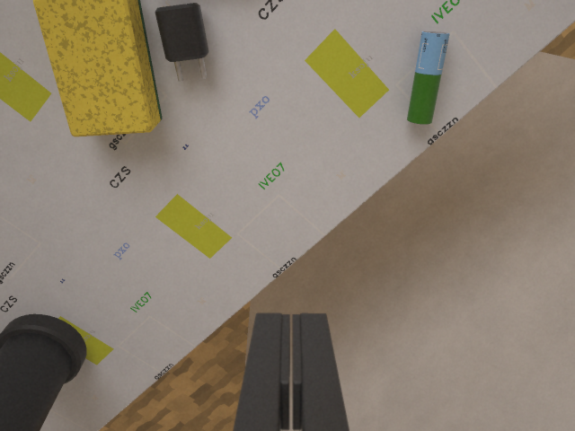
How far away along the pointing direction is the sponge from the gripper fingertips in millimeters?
Approximately 237 millimetres
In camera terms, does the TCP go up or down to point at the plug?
Up
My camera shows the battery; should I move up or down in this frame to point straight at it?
Up
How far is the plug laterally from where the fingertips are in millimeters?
Left 80 millimetres
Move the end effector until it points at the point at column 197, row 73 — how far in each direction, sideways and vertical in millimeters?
Left 77 millimetres / up 40 millimetres
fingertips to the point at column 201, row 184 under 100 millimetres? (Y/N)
N
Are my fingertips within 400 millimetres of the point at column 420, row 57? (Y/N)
Y
